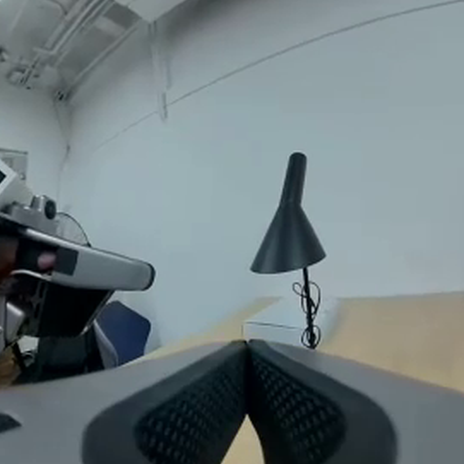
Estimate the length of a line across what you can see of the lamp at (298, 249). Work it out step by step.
Physical size: about 11.2 cm
Edges: (260, 248), (323, 251)
Apparent size = sqrt((323 - 260)^2 + (251 - 248)^2) = 63 px
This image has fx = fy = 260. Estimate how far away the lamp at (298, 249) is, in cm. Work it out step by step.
Depth = focal length * physical size / apparent size = 260 * 11.2 / 63 = 46.2 cm
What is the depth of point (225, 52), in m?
1.565
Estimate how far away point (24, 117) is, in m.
2.253
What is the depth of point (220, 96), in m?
1.567
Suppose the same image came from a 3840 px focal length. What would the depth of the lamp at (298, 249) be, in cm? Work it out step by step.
Depth = focal length * physical size / apparent size = 3840 * 11.2 / 63 = 682.7 cm
